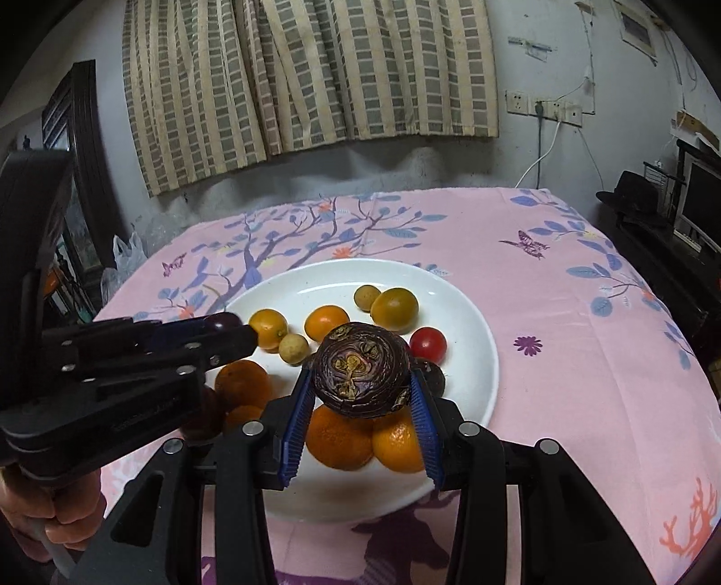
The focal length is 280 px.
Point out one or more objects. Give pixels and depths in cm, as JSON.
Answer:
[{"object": "red cherry tomato", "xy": [428, 344], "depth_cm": 19.6}, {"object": "wrinkled purple passion fruit", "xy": [361, 369], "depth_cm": 11.1}, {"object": "white plate", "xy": [469, 315], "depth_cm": 21.1}, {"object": "pink flowered tablecloth", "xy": [586, 360], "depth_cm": 17.4}]

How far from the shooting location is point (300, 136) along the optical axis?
29.94 inches

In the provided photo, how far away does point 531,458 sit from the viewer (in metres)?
0.06

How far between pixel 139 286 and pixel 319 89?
0.71 m

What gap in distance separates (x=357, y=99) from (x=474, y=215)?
56.9cm

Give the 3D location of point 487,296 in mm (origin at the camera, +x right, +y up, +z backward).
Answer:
(128, 10, -262)

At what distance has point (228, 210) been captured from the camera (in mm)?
1028

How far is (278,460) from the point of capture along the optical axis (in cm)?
6.5

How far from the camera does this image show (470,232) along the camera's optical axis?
36.9cm

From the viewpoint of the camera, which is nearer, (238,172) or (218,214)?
(238,172)

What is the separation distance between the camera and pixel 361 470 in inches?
5.90

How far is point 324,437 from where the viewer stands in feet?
0.46

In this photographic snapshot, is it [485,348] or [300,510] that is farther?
[485,348]

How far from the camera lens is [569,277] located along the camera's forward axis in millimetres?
255

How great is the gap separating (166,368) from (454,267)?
0.30 m

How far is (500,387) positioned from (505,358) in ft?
0.10

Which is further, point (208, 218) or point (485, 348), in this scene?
point (208, 218)

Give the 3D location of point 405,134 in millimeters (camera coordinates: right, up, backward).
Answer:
(136, 544, -750)
